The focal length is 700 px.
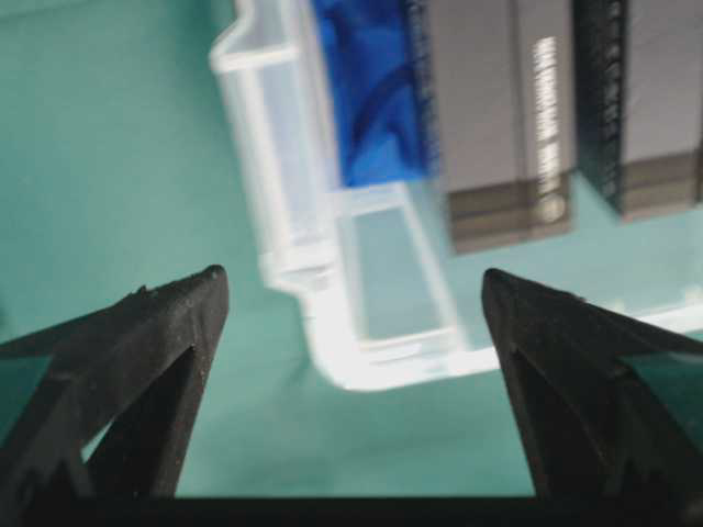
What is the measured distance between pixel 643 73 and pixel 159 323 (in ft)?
0.732

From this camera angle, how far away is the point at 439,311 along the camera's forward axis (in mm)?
288

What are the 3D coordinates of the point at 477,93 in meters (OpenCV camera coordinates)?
(0.051, -0.062, 0.263)

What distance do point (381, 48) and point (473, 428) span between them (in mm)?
286

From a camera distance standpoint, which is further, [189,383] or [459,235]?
[459,235]

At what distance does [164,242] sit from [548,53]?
0.241m

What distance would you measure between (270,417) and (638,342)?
0.404 m

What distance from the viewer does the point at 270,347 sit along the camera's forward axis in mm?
450

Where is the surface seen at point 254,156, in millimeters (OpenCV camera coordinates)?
(-27, -32, 222)

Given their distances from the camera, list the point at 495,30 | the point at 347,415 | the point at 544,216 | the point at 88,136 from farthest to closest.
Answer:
the point at 347,415 → the point at 88,136 → the point at 544,216 → the point at 495,30

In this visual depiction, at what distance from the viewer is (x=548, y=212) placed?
0.290 m

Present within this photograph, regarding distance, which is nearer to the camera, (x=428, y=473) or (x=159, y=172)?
(x=159, y=172)

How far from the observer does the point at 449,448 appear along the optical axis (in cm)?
50.8

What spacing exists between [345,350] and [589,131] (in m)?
0.149

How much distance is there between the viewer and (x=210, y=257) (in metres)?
0.413

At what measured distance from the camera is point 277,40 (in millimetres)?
204

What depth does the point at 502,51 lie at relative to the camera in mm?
256

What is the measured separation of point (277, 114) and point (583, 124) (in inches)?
6.37

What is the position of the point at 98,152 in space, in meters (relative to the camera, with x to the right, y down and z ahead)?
(-0.130, -0.057, 0.376)

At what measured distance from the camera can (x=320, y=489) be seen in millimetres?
517

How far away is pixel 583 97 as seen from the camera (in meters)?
0.304

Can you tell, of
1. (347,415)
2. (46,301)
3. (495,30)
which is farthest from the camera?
(347,415)

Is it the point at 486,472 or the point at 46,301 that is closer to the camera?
the point at 46,301
